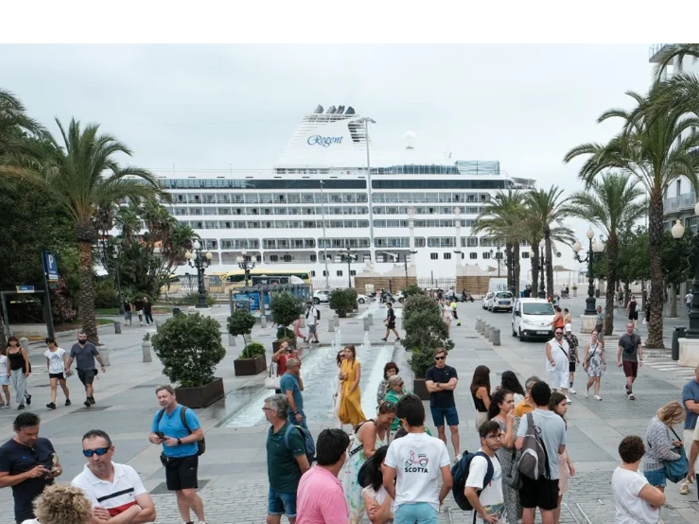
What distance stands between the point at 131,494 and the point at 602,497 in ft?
15.9

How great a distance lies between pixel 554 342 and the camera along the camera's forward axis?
10323 millimetres

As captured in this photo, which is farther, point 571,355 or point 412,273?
point 412,273

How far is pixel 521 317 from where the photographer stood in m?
21.8

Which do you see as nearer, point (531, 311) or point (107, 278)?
point (531, 311)

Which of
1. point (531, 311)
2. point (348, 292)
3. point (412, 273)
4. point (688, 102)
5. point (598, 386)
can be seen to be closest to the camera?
point (598, 386)

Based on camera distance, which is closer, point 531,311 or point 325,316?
point 531,311

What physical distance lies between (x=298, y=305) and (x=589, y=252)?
47.2 feet

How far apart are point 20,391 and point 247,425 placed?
5.46 meters

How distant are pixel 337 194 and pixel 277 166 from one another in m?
9.98

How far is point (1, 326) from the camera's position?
17938 millimetres

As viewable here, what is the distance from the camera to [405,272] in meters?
67.8

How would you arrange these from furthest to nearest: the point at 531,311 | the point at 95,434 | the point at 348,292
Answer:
the point at 348,292, the point at 531,311, the point at 95,434

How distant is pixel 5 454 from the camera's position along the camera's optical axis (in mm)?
4551

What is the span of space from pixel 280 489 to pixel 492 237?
50.8 m

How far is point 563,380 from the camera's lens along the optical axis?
10235 millimetres

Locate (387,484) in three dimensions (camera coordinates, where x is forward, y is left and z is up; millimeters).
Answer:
(4032, -272, -1573)

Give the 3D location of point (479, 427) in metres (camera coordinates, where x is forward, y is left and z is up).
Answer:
(4.42, -1.01, -1.29)

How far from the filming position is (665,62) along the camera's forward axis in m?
13.6

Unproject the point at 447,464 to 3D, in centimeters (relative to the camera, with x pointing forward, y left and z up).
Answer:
(402, -69, -143)

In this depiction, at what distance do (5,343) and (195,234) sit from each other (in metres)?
39.1

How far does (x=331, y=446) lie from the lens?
12.1ft

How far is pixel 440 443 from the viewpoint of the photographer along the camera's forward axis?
4.08 metres
